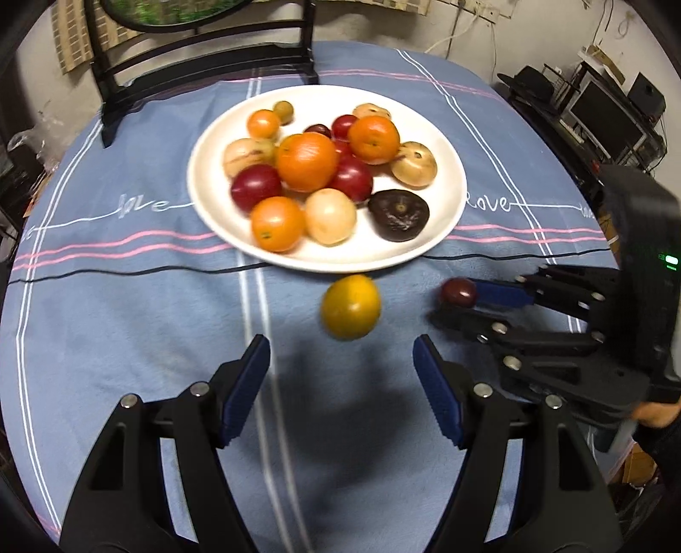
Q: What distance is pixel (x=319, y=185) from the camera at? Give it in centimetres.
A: Pixel (x=319, y=185) sits about 17.8 centimetres away.
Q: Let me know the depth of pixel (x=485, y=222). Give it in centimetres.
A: I'd say 23.4 centimetres.
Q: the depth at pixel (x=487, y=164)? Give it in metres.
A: About 0.276 metres from the camera.
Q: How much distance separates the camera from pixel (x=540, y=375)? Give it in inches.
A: Depth: 3.4 inches.
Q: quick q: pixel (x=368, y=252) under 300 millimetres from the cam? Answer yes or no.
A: Yes
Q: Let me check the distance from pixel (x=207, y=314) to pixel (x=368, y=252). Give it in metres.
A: The distance is about 0.127 metres.
